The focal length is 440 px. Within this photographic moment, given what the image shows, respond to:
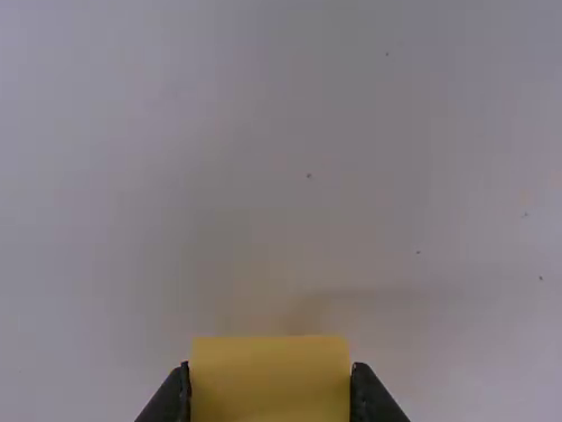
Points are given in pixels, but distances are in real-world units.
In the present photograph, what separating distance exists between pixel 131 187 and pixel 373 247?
0.194 feet

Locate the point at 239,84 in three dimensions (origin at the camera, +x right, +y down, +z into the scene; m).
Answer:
(-0.009, -0.027, 0.094)

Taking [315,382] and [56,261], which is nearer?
[315,382]

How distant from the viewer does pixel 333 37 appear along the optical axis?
0.298 ft

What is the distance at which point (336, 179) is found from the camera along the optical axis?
0.101 m

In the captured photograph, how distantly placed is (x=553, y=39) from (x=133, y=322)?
0.117 metres

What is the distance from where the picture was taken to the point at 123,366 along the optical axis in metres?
0.119

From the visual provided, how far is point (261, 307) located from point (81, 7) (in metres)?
0.079

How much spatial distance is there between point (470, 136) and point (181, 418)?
0.268 ft

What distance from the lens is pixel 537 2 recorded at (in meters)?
0.089

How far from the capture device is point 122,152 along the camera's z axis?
3.88 inches

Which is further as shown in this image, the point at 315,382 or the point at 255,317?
the point at 255,317

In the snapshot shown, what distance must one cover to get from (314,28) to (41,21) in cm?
5.5

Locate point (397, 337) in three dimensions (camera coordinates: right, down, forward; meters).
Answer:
(0.031, 0.034, 0.117)

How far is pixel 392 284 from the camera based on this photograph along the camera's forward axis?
0.111 metres

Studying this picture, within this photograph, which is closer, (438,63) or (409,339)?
(438,63)

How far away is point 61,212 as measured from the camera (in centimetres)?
10.3

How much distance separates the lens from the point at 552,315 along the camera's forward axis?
11.5cm

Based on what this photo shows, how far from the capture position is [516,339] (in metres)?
0.117

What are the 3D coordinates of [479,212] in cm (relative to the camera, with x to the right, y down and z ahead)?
(4.7, 0.0, 10.4)
